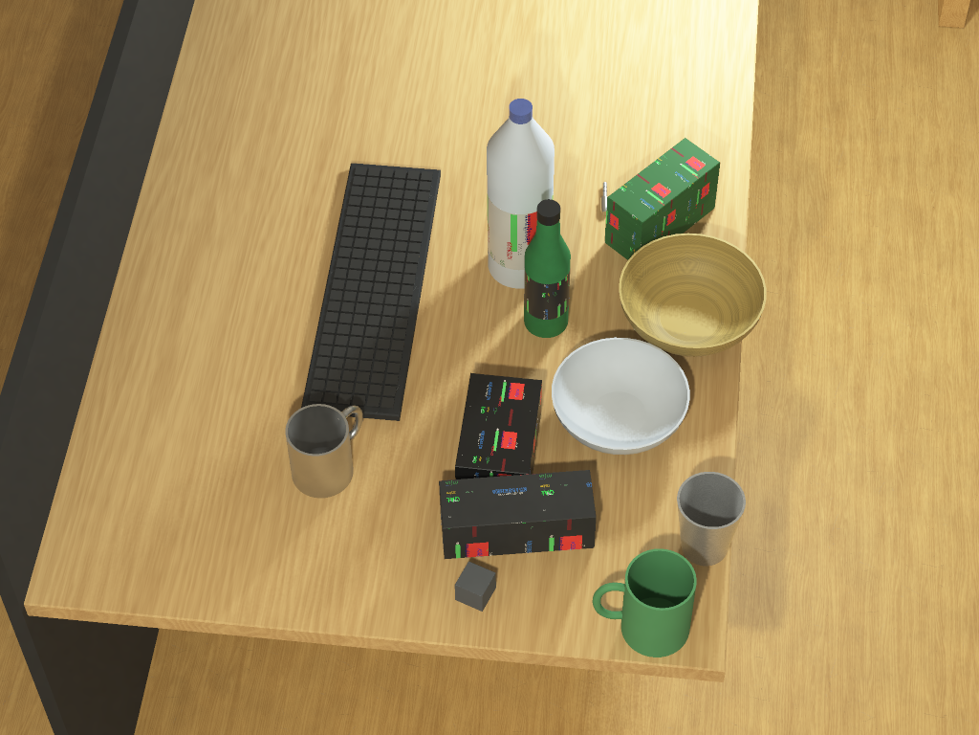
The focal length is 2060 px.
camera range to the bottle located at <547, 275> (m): 2.67
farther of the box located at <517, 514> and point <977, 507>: point <977, 507>
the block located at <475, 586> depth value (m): 2.51
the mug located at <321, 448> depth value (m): 2.67
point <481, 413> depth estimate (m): 2.62
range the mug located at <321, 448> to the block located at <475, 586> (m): 0.30
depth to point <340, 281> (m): 2.82
